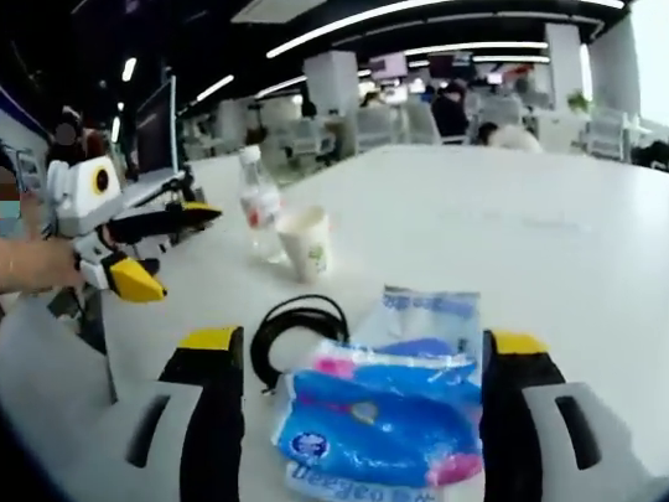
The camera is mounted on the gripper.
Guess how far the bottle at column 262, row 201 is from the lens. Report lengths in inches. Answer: about 13.7 in
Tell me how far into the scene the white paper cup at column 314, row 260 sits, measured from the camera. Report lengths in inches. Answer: about 12.4 in
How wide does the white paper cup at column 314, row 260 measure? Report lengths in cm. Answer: about 5.4 cm
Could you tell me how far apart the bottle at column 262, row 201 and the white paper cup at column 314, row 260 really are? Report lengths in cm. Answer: about 11.4 cm
